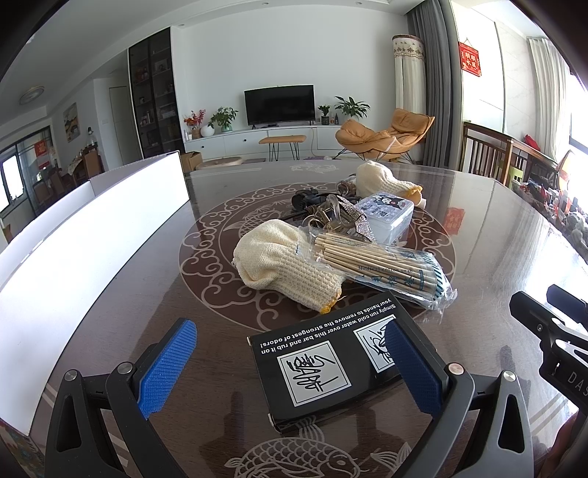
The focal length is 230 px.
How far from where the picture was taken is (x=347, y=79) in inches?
84.55

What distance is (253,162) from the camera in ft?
8.43

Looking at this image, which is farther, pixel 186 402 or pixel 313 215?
pixel 313 215

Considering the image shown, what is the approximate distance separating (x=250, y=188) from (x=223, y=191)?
0.06 meters

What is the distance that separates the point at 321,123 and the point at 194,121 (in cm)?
175.0

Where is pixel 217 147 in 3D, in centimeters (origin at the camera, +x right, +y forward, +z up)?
(-93.4, 267.9, 143.0)

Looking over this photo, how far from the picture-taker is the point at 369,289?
188mm

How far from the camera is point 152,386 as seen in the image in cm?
6.3

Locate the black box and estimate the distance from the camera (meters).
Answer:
(323,353), 0.115 meters

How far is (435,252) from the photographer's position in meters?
0.23

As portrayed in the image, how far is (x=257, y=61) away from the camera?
210.5 centimetres

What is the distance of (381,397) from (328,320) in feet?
0.21

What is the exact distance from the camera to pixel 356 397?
94 mm

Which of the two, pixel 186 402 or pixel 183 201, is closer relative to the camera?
pixel 186 402

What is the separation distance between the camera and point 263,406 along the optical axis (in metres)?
0.12

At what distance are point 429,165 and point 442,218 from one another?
2610 mm

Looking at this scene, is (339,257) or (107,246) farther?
(107,246)

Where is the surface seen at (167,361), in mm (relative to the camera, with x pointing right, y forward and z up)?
(-50, 78, -44)
